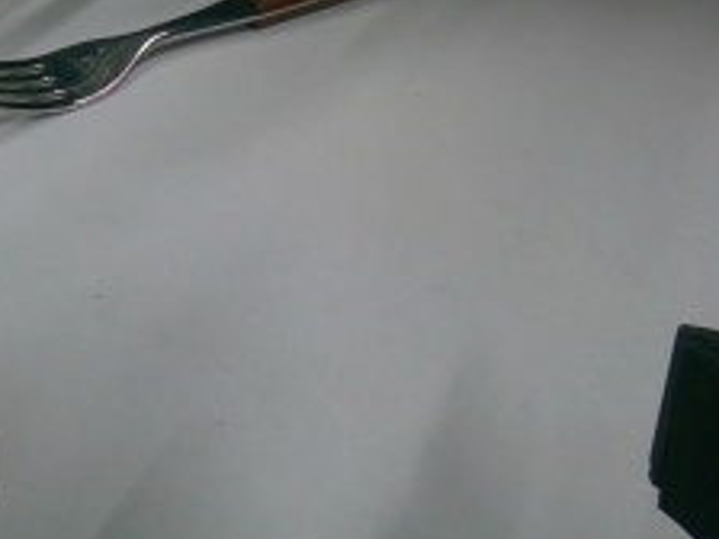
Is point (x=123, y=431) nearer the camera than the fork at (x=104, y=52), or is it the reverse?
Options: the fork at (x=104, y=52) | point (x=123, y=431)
point (x=123, y=431)
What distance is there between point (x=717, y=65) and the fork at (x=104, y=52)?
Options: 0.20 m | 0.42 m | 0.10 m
0.20 m
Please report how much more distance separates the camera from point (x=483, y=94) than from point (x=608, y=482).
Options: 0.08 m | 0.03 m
0.08 m
